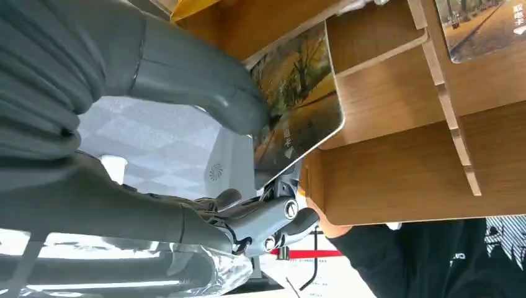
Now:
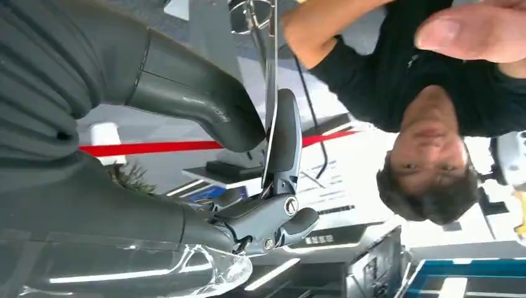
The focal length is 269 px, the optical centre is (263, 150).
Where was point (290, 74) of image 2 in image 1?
hidden
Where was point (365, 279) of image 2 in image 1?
out of view
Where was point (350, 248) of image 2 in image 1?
out of view
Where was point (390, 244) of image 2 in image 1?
out of view
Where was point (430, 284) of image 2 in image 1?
out of view
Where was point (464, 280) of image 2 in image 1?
out of view
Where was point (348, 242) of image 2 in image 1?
out of view
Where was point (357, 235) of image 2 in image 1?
out of view
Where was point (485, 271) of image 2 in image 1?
out of view
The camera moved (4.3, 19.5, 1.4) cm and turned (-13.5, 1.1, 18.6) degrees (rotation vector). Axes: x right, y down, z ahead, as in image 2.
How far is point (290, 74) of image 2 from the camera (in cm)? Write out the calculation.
In image 1: hidden, so can't triangulate
Estimated depth ≈ 280.2 cm
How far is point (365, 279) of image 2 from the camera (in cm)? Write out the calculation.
In image 1: out of view, so can't triangulate
Estimated depth ≈ 257.9 cm
